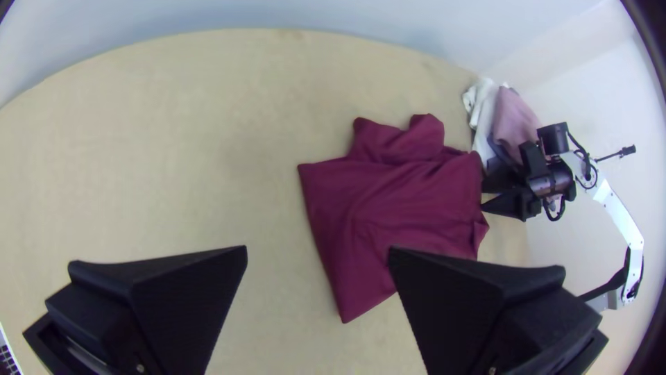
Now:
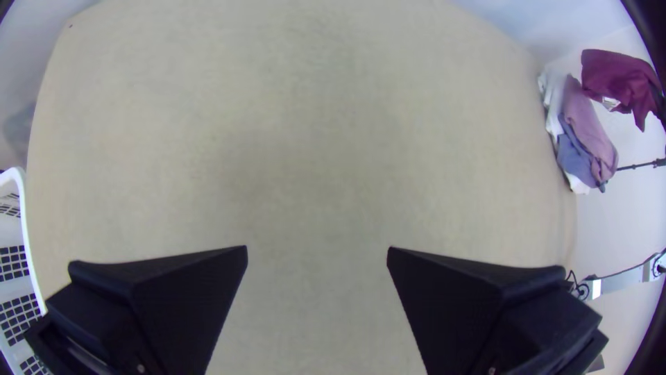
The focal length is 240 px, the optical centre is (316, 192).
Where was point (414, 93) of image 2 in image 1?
[239, 181]
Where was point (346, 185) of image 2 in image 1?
hidden
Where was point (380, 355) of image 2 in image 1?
out of view
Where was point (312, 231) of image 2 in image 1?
hidden
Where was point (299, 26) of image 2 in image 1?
[127, 133]
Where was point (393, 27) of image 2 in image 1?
[227, 99]
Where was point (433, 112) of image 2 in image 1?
[263, 198]
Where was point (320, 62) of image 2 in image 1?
[140, 173]
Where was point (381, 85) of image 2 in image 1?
[198, 183]
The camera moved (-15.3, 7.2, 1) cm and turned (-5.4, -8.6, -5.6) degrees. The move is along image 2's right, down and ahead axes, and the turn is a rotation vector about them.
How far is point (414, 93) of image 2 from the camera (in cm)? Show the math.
Match in image 1: (239, 181)
Lens distortion: too large to triangulate
Estimated depth ≈ 24.0 cm
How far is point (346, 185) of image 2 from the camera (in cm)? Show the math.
Match in image 1: hidden, so can't triangulate
Estimated depth ≈ 21.0 cm
